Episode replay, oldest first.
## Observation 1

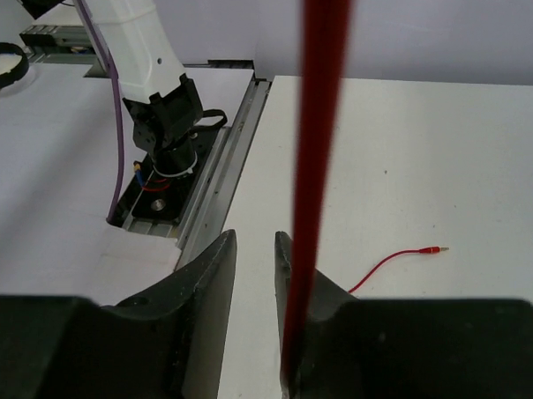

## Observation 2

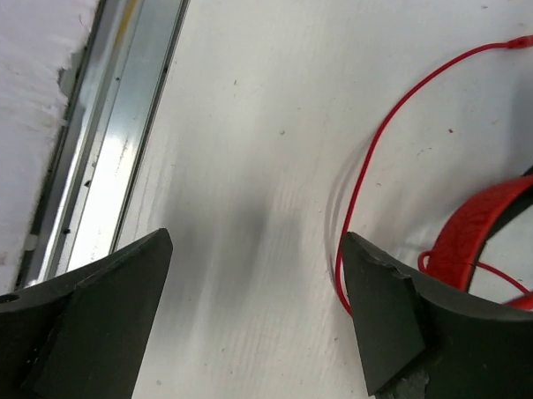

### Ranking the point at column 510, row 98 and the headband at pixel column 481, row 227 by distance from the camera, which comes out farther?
the point at column 510, row 98

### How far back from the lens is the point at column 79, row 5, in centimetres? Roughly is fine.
about 17 centimeters

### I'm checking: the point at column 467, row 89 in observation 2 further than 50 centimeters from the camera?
no

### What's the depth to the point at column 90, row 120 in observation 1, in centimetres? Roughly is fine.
about 64 centimeters

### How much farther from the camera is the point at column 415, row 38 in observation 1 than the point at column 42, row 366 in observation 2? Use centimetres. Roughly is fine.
55 centimeters

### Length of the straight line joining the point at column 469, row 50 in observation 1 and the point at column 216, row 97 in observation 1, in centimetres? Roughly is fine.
about 46 centimeters

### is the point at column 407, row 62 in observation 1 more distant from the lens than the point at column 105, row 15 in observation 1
yes

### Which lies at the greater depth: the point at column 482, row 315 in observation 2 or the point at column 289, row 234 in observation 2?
the point at column 289, row 234 in observation 2

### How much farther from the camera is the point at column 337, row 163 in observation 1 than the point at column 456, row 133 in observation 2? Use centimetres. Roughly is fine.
30 centimeters

